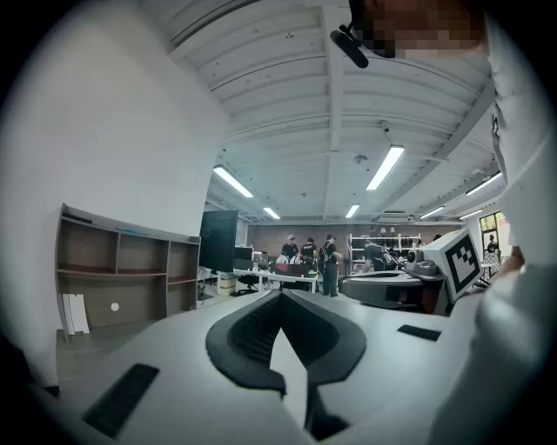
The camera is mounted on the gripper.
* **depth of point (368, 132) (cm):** 143
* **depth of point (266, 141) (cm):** 188
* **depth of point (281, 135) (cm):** 175
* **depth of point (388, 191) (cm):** 293
